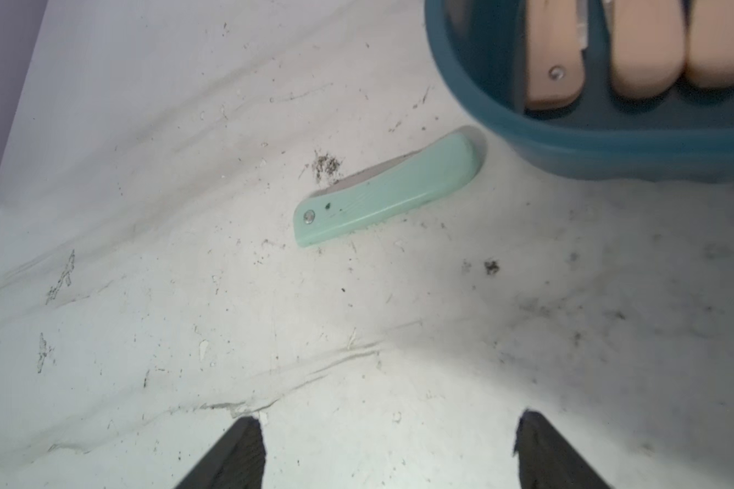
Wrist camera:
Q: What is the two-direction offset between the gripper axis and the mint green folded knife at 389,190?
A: 0.001 meters right, 0.025 meters up
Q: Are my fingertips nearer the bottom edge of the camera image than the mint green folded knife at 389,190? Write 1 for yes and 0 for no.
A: 1
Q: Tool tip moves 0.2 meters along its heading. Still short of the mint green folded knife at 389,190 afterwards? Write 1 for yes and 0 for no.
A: 0
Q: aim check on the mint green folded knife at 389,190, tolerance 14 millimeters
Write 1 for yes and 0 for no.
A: 0
